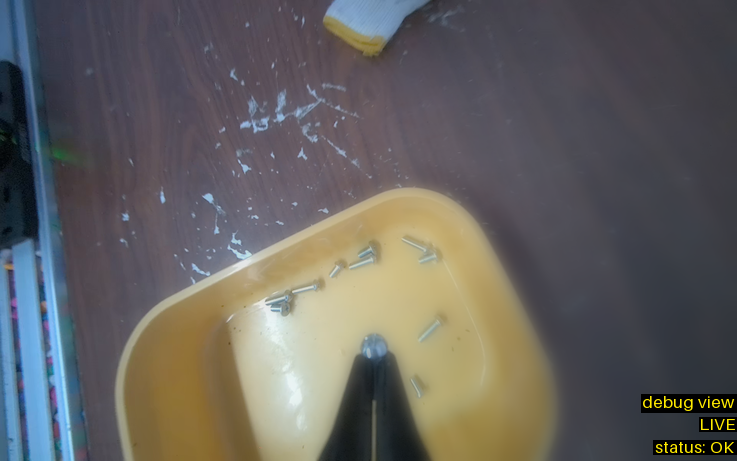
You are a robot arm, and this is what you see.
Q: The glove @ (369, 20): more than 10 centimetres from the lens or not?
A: yep
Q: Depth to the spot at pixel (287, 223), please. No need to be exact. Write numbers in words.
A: twenty-three centimetres
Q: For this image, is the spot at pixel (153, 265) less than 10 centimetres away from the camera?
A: nope
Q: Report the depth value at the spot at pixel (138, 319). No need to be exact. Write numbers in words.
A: twenty-three centimetres
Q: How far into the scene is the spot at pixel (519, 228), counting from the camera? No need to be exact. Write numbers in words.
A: twenty-one centimetres
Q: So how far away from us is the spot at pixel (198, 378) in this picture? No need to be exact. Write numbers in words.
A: twenty-one centimetres
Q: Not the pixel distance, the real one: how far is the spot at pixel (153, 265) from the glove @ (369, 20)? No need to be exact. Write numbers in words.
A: thirty centimetres
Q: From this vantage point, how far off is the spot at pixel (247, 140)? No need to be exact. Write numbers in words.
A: twenty-five centimetres
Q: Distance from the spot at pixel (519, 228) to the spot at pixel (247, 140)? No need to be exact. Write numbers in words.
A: twenty-six centimetres
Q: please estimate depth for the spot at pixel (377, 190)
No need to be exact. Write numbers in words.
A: twenty-three centimetres
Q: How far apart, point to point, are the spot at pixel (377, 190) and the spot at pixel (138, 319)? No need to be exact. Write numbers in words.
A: twenty-four centimetres
